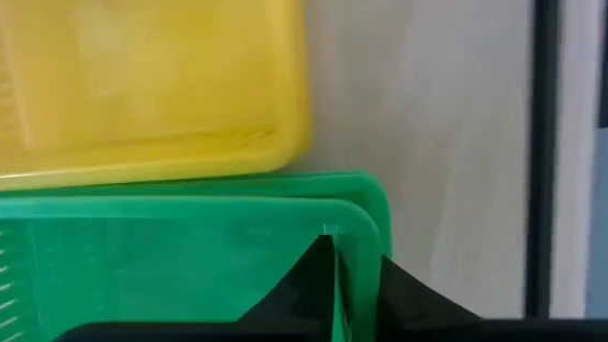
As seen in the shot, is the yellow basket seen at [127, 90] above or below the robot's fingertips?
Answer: above
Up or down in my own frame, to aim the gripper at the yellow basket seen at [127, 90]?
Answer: up
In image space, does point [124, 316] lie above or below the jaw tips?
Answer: below
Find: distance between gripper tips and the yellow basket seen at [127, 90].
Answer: 12.1cm
